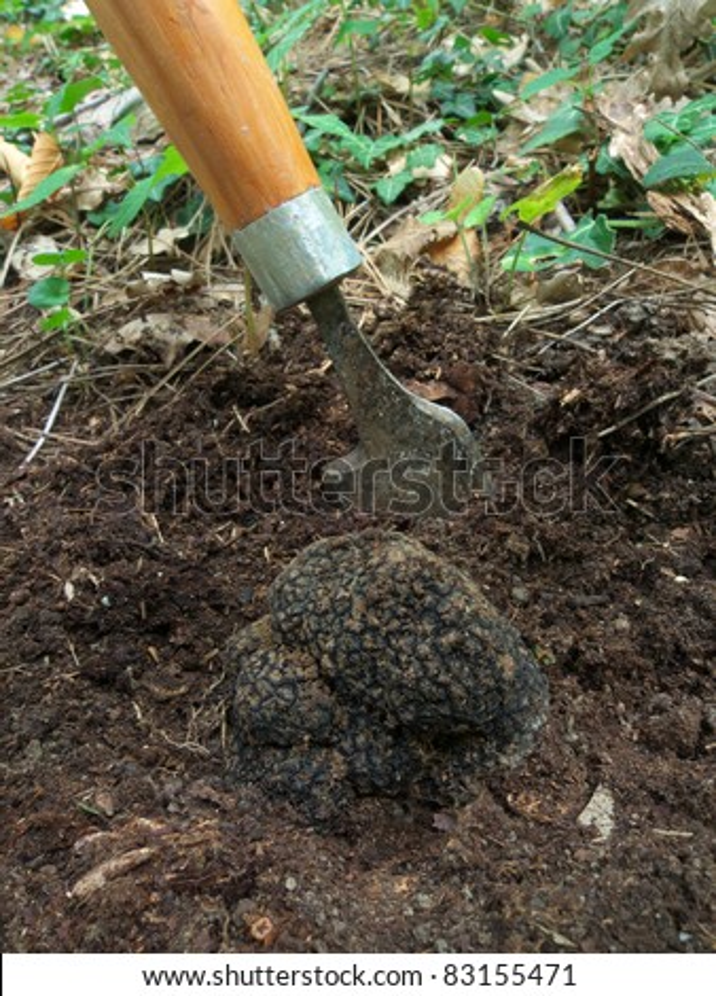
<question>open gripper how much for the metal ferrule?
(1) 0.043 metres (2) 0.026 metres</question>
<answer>2</answer>
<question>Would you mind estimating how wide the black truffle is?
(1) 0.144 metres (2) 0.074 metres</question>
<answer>2</answer>
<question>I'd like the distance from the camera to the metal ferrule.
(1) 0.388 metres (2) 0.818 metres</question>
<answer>1</answer>
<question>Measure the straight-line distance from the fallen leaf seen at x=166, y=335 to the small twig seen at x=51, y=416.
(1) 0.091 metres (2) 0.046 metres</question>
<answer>2</answer>
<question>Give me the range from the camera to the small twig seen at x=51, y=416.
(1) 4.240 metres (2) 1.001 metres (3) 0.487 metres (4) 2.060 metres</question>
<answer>3</answer>
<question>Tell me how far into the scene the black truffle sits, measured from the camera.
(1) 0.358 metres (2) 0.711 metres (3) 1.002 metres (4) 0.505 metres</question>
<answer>1</answer>
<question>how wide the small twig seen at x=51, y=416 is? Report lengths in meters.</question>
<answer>0.003 metres.</answer>
